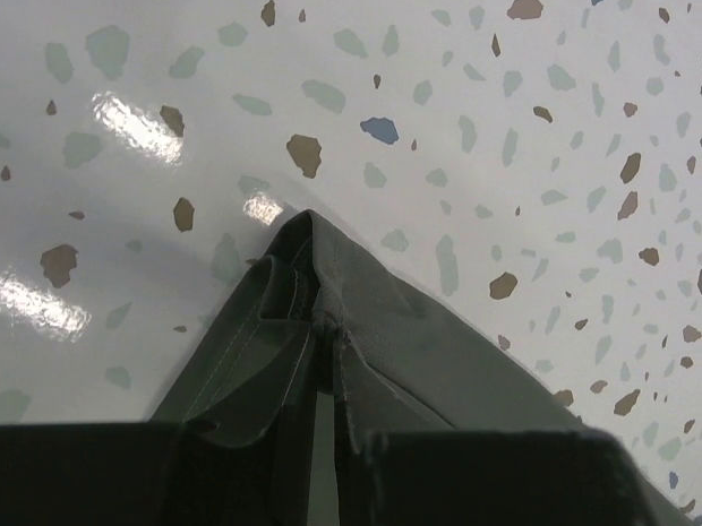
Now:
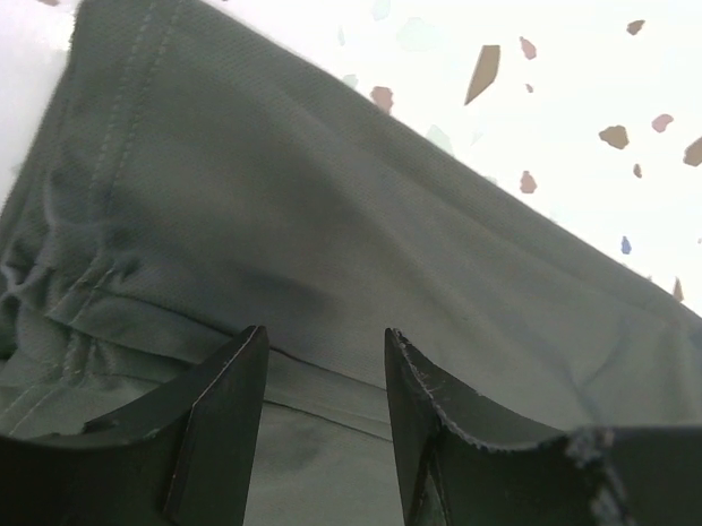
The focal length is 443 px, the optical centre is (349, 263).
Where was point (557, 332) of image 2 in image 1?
out of view
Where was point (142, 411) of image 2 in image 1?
on the gripper
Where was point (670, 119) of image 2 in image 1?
[605, 383]
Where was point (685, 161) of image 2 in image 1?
[615, 411]
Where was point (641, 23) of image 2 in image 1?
[585, 321]
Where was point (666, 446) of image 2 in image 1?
on the gripper
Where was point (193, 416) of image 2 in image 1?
on the gripper
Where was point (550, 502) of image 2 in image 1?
on the gripper
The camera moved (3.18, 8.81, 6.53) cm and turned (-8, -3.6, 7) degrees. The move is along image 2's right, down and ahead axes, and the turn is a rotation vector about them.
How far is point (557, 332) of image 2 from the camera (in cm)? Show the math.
Same point in image 1: out of view, so can't triangulate
Depth: about 22.5 cm
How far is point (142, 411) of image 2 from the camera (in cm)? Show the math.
Same point in image 1: it moves with the camera, so can't triangulate
Depth: about 7.9 cm
